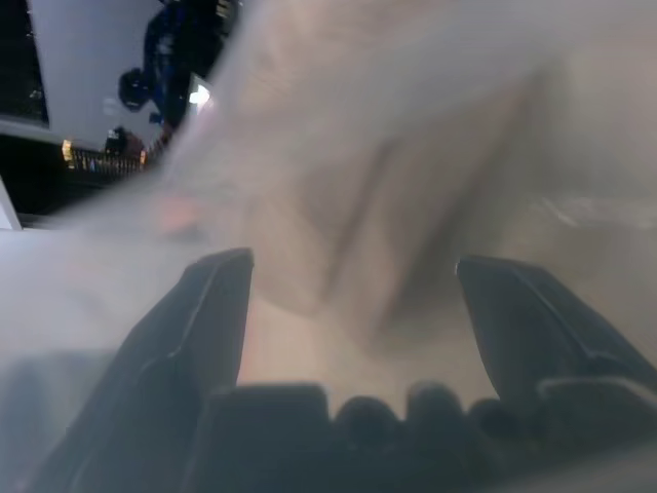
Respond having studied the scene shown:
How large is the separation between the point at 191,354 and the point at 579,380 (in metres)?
0.063

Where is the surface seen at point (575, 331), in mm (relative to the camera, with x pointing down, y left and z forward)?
(15, -41, 66)

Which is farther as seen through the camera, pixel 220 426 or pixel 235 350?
pixel 235 350

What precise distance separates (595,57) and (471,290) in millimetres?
78

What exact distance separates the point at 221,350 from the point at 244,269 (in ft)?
0.076

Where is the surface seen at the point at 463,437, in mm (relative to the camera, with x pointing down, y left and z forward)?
(26, -18, 53)

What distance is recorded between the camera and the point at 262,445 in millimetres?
49

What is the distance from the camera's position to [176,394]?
0.067 metres

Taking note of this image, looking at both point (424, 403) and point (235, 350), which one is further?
point (235, 350)

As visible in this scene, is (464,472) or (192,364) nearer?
(464,472)

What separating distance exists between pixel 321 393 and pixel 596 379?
43mm

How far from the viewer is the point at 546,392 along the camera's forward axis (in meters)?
0.060

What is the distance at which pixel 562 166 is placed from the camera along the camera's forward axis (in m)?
0.116

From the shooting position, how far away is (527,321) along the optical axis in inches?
2.97

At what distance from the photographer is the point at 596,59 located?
115mm

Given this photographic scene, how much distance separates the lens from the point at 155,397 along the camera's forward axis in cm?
6.4

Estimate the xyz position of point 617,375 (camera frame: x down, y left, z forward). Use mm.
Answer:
(21, -47, 65)

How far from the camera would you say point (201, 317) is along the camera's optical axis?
0.073 m

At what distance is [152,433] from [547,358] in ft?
0.215

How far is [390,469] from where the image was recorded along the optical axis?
1.84 inches
